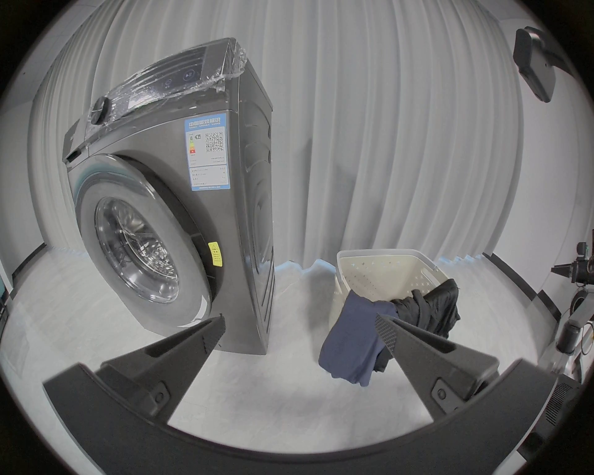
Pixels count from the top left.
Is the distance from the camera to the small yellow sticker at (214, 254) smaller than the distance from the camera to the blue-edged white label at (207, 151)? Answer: no
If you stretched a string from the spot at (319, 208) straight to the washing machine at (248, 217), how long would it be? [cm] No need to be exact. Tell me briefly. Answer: Estimated: 61 centimetres.
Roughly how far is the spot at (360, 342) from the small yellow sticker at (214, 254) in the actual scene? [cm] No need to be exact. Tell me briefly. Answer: About 38 centimetres, straight-line.
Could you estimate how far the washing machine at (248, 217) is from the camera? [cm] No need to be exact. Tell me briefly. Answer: Maybe 30 centimetres.
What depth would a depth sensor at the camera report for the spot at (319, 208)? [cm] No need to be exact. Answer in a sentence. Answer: I'd estimate 85 centimetres.
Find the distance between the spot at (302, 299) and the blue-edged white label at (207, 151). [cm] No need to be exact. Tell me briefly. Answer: Roughly 75 centimetres in a straight line.
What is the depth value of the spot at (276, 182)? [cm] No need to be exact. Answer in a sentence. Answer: I'd estimate 76 centimetres.
